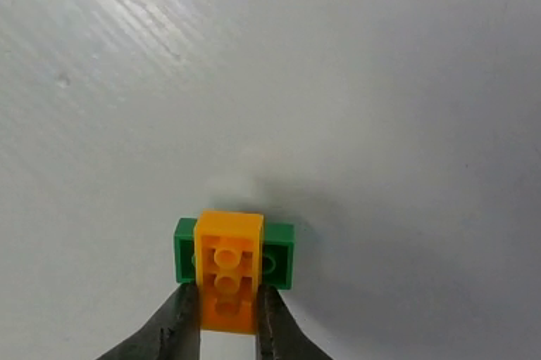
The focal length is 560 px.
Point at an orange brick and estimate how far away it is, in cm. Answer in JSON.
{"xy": [226, 236], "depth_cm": 13.6}
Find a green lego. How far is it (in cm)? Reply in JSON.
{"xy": [279, 238], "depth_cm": 14.7}
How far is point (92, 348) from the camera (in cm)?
20.2
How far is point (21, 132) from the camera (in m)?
0.165
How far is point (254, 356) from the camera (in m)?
0.094
